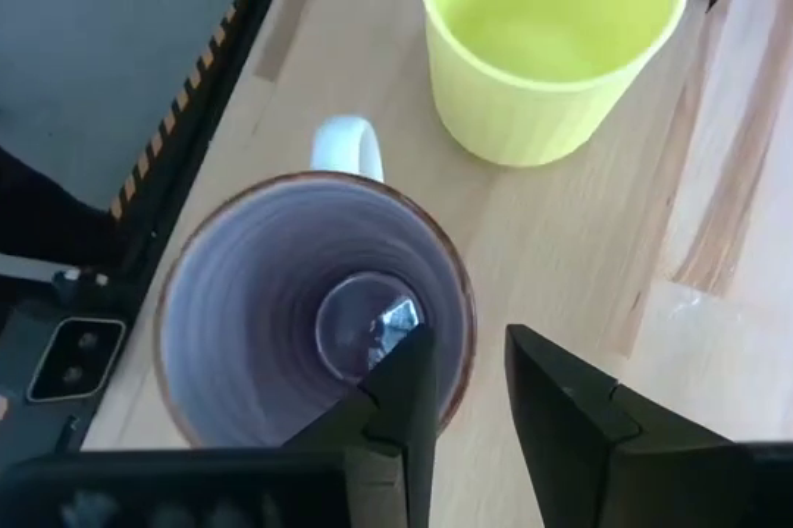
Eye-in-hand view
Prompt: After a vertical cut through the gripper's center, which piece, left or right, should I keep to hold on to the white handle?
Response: left

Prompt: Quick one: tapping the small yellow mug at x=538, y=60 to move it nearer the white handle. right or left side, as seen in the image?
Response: right

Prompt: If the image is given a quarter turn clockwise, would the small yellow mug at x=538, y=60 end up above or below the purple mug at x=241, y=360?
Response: below

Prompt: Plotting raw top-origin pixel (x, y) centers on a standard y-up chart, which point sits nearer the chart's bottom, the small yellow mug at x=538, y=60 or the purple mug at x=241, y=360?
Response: the small yellow mug

